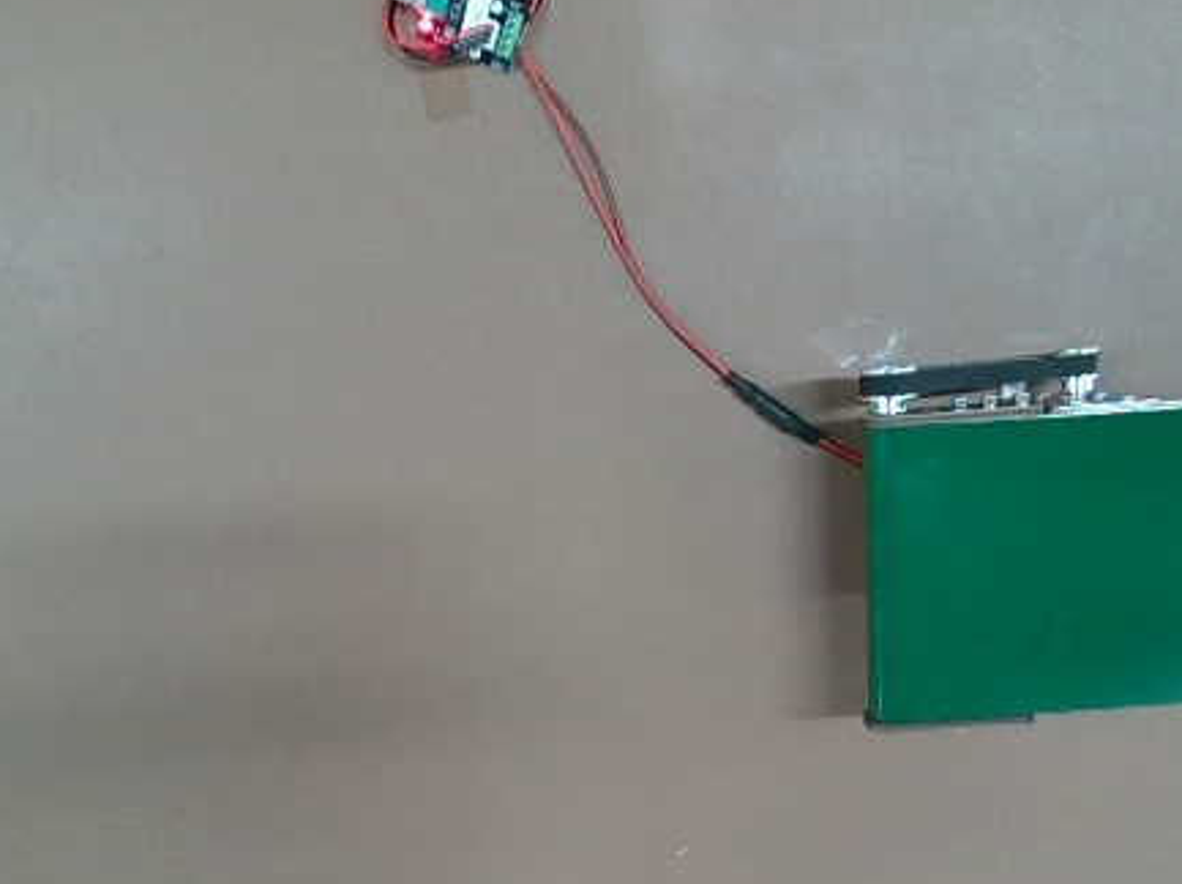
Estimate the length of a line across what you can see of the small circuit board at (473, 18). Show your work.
Real size ≈ 4.8 cm
Edge pixels: (425, 1), (519, 36)
Size in pixels = √((519 - 425)² + (36 - 1)²) = 100 px
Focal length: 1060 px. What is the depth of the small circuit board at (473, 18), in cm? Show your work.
Distance = focal length × real size / size in pixels = 1060 × 4.8 / 100 = 50.9 cm
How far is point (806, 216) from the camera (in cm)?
53.5
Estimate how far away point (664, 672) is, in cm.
59.9
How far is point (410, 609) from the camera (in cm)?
59.3
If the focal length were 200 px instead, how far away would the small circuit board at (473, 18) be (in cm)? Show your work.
Distance = focal length × real size / size in pixels = 200 × 4.8 / 100 = 9.6 cm
